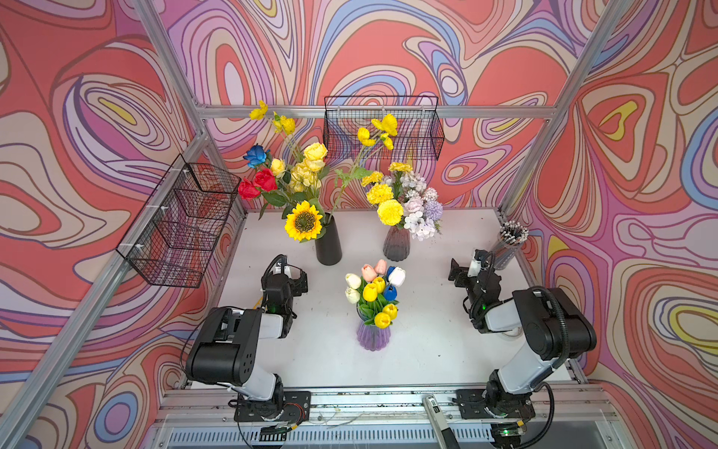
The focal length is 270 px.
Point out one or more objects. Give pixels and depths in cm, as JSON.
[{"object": "tool on front rail", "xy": [433, 411], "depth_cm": 70.8}, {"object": "yellow and lilac bouquet", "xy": [401, 195], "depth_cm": 91.9}, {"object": "mixed rose bouquet", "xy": [297, 174], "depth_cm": 76.4}, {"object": "sunflower", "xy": [304, 222], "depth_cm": 66.9}]
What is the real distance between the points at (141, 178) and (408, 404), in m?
0.93
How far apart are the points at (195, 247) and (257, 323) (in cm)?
39.5
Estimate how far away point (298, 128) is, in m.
0.98
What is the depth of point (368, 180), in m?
0.84
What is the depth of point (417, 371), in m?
0.81
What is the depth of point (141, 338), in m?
0.70
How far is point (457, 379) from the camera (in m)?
0.81
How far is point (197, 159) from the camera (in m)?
0.87
